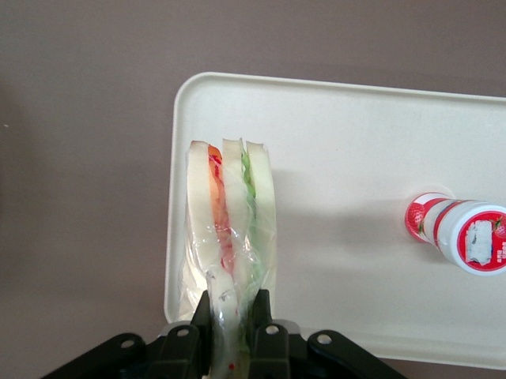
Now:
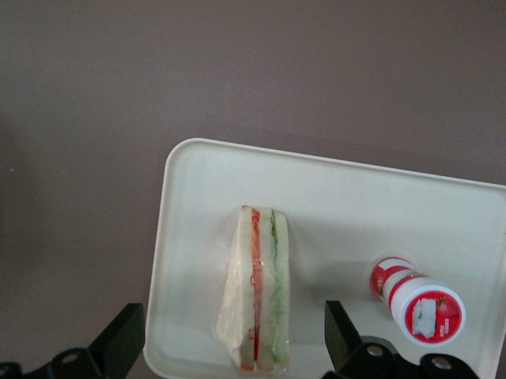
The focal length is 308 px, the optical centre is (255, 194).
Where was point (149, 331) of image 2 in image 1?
[169, 290]
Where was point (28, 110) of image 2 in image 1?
[18, 56]
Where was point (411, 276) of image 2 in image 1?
[458, 202]
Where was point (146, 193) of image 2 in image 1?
[155, 140]
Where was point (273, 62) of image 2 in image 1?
out of view
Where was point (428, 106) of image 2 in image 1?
[464, 17]
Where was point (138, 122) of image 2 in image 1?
[141, 62]
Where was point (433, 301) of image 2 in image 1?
[488, 222]
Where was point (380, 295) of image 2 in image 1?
[419, 232]
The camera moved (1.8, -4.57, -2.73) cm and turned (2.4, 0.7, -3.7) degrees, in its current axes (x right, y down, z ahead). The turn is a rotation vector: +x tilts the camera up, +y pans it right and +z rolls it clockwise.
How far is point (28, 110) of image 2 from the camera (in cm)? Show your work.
In image 1: (18, 56)
Lens distortion: small
Corrected for the turn = (18, 56) rotated by (-2.4, -0.7, 3.7) degrees = (25, 55)
Shift in y = 55 − 110 = -55 px
Pixels from centre = 55 − 194 = -139 px
Depth = (focal length × move down − pixels from centre × move ahead) / shift = (308 × (-4.57) − (-139) × (-2.73)) / (-55) = (-1407.56 − 379.47) / (-55) = -1787.03 / (-55) = 32.5 cm
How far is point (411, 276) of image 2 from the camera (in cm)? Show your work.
In image 1: (458, 202)
Lens distortion: small
Corrected for the turn = (458, 202) rotated by (-2.4, -0.7, 3.7) degrees = (452, 228)
Shift in y = 228 − 276 = -48 px
Pixels from centre = 228 − 194 = 34 px
Depth = (focal length × move down − pixels from centre × move ahead) / shift = (308 × (-4.57) − 34 × (-2.73)) / (-48) = (-1407.56 − (-92.82)) / (-48) = -1314.74 / (-48) = 27.4 cm
